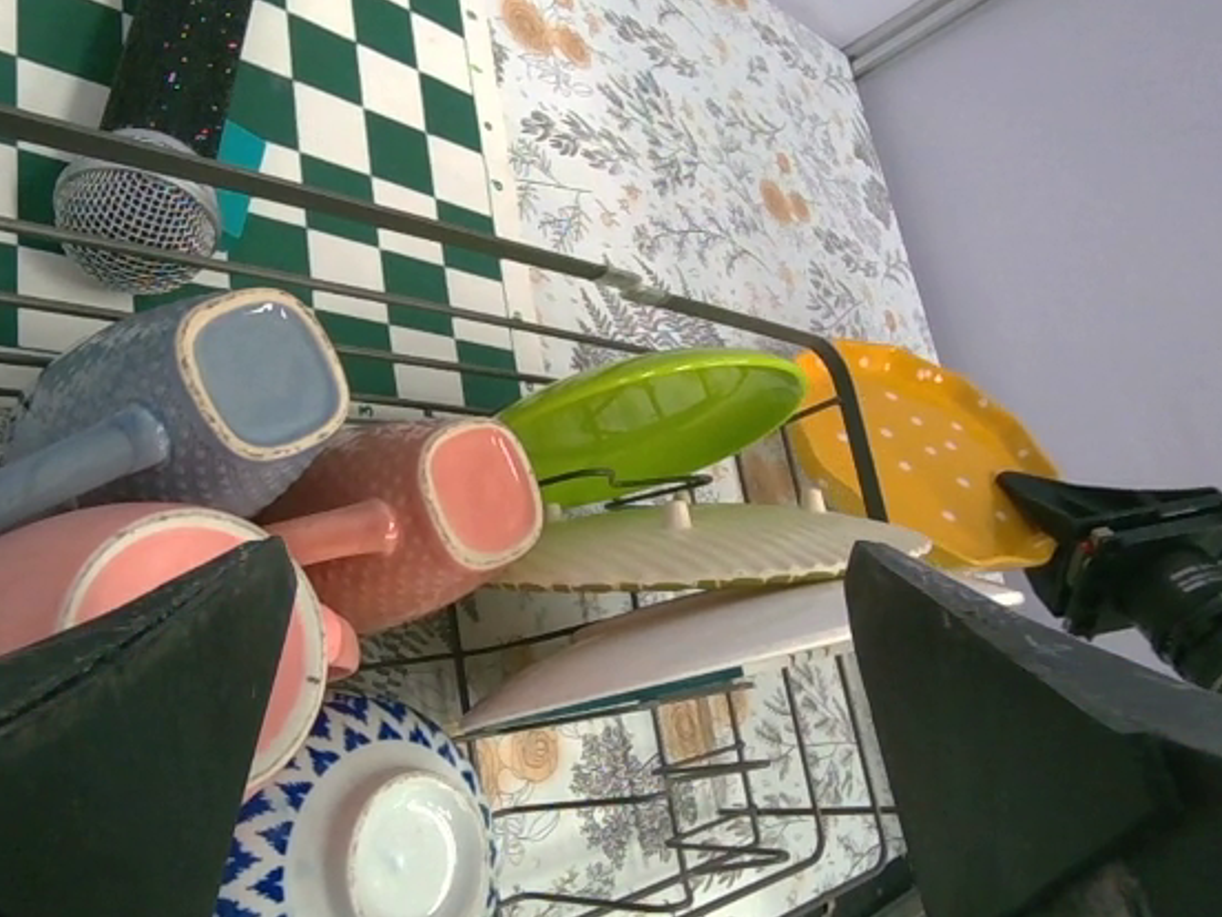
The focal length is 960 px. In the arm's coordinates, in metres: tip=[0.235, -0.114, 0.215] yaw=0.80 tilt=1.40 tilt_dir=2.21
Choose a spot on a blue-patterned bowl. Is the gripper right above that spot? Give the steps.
Blue-patterned bowl: at (359, 867)
Going straight down, the gripper lands at: (79, 722)
Error right in the picture ≈ 0.053 m
Error up in the picture ≈ -0.039 m
Picture right, in the arm's axes = (cos(yaw), sin(yaw)) = (cos(0.80), sin(0.80)) = (0.697, 0.717)
Picture up, in the arm's axes = (-sin(yaw), cos(yaw)) = (-0.717, 0.697)
Move = error right × picture right + error up × picture up = 0.053 × (0.697, 0.717) + (-0.039) × (-0.717, 0.697) = (0.065, 0.011) m
New position = tip + move = (0.235, -0.114) + (0.065, 0.011) = (0.300, -0.103) m
Distance to move = √(0.065² + 0.011²) = 0.066 m
Lined up (within 0.02 m)? 0.066 ≥ 0.02, so no
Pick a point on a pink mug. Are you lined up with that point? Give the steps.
Pink mug: at (404, 519)
Going straight down, the gripper lands at: (79, 722)
Error right in the picture ≈ 0.040 m
Error up in the picture ≈ 0.047 m
Picture right, in the arm's axes = (cos(yaw), sin(yaw)) = (cos(0.80), sin(0.80)) = (0.697, 0.717)
Picture up, in the arm's axes = (-sin(yaw), cos(yaw)) = (-0.717, 0.697)
Move = error right × picture right + error up × picture up = 0.040 × (0.697, 0.717) + 0.047 × (-0.717, 0.697) = (-0.006, 0.061) m
New position = tip + move = (0.235, -0.114) + (-0.006, 0.061) = (0.229, -0.053) m
Distance to move = √((-0.006)² + 0.061²) = 0.061 m
Lined up (within 0.02 m)? 0.061 ≥ 0.02, so no
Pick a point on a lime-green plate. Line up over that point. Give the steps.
Lime-green plate: at (658, 413)
Going straight down, the gripper lands at: (79, 722)
Error right in the picture ≈ 0.142 m
Error up in the picture ≈ 0.117 m
Picture right, in the arm's axes = (cos(yaw), sin(yaw)) = (cos(0.80), sin(0.80)) = (0.697, 0.717)
Picture up, in the arm's axes = (-sin(yaw), cos(yaw)) = (-0.717, 0.697)
Move = error right × picture right + error up × picture up = 0.142 × (0.697, 0.717) + 0.117 × (-0.717, 0.697) = (0.015, 0.183) m
New position = tip + move = (0.235, -0.114) + (0.015, 0.183) = (0.250, 0.069) m
Distance to move = √(0.015² + 0.183²) = 0.184 m
Already lined up (within 0.02 m)? 0.184 ≥ 0.02, so no
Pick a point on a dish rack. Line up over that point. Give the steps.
Dish rack: at (665, 904)
Going straight down, the gripper lands at: (79, 722)
Error right in the picture ≈ 0.259 m
Error up in the picture ≈ -0.046 m
Picture right, in the arm's axes = (cos(yaw), sin(yaw)) = (cos(0.80), sin(0.80)) = (0.697, 0.717)
Picture up, in the arm's axes = (-sin(yaw), cos(yaw)) = (-0.717, 0.697)
Move = error right × picture right + error up × picture up = 0.259 × (0.697, 0.717) + (-0.046) × (-0.717, 0.697) = (0.214, 0.154) m
New position = tip + move = (0.235, -0.114) + (0.214, 0.154) = (0.449, 0.040) m
Distance to move = √(0.214² + 0.154²) = 0.264 m
Already lined up (within 0.02 m)? 0.264 ≥ 0.02, so no
